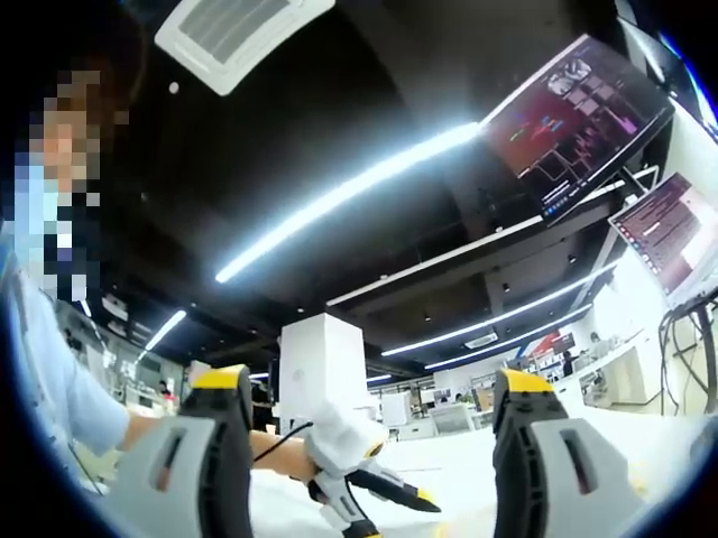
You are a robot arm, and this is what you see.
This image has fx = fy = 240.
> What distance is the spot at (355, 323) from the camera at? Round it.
4.3 m
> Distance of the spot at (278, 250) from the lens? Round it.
2.9 m
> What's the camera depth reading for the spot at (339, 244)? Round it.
3.0 m
